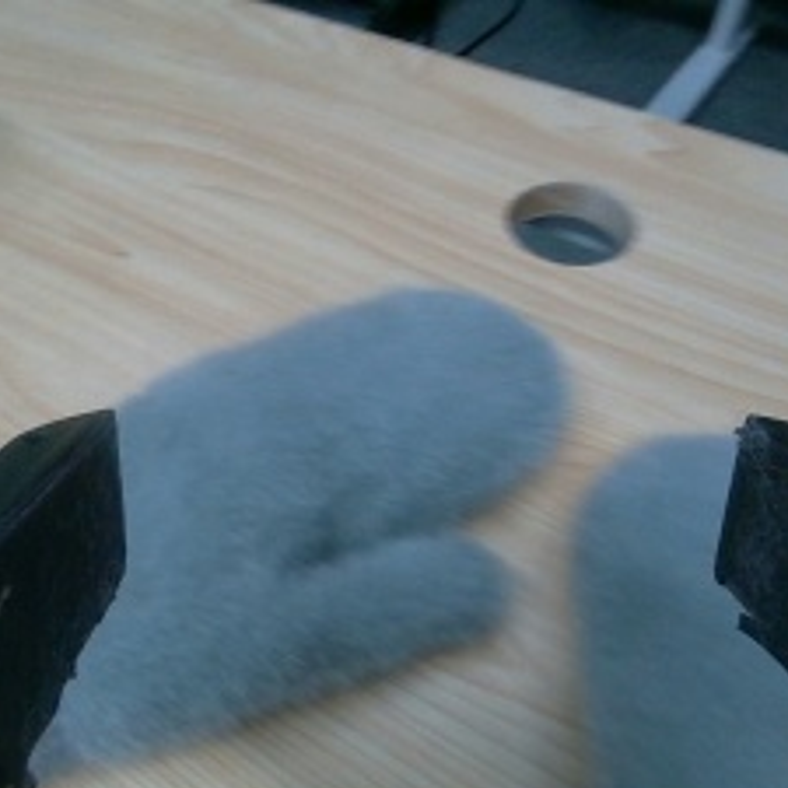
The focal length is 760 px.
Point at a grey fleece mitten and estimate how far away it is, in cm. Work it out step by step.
Position in the image: (316, 446)
Opposite edges: (224, 353), (341, 687)
Span in pixels = √((341 − 224)² + (687 − 353)²) = 354 px
Real span ≈ 9.7 cm
Depth = focal length × real span / span in pixels = 760 × 9.7 / 354 = 20.8 cm
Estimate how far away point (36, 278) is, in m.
0.294
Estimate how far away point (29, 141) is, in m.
0.348
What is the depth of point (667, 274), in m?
0.280
